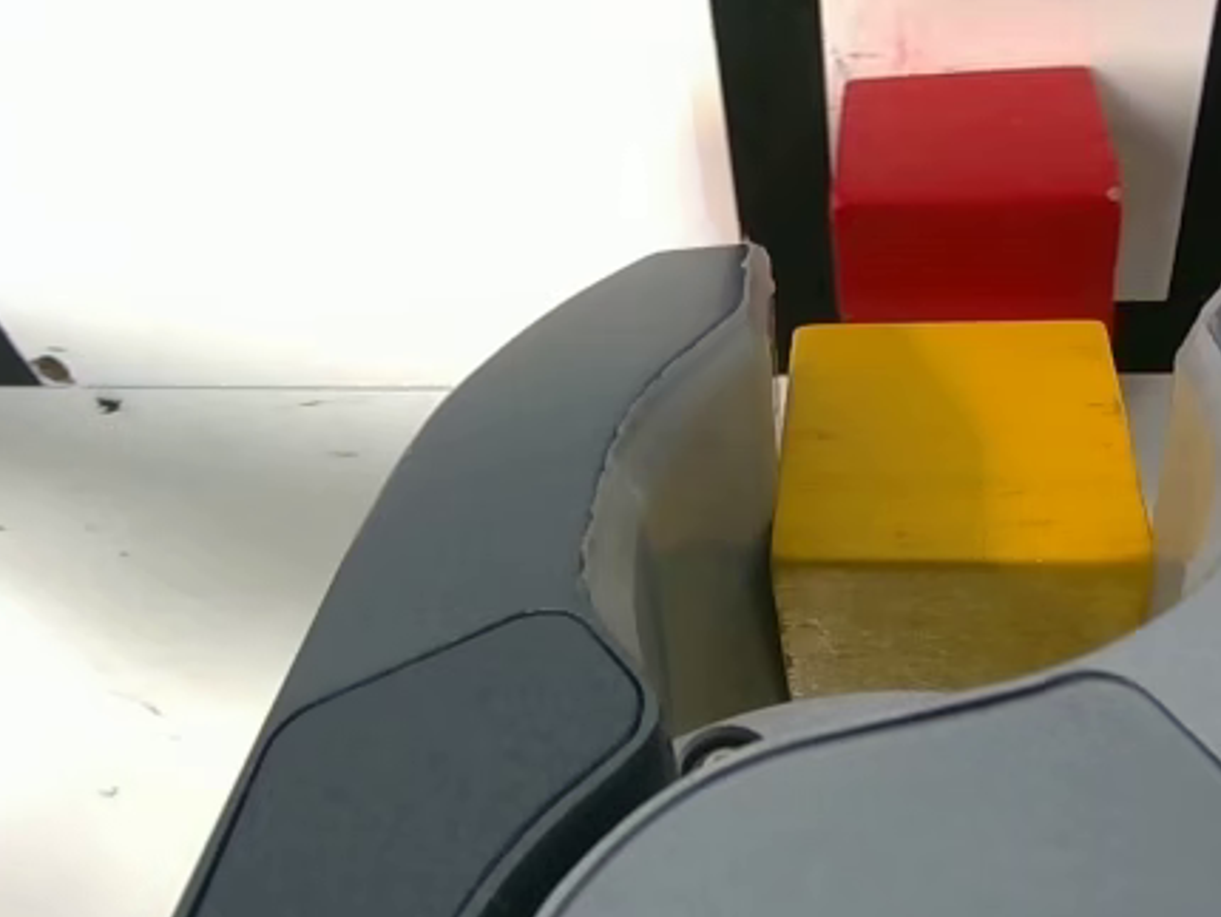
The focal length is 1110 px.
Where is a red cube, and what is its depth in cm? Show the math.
Location: (975, 197)
Endpoints: (833, 194), (1123, 194)
Apparent size = 1123 - 833 = 290 px
True size: about 3.9 cm
Distance from the camera = focal length * true size / apparent size = 1110 * 3.9 / 290 = 14.9 cm
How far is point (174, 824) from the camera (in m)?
0.41
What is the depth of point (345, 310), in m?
0.23
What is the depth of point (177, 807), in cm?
39.4
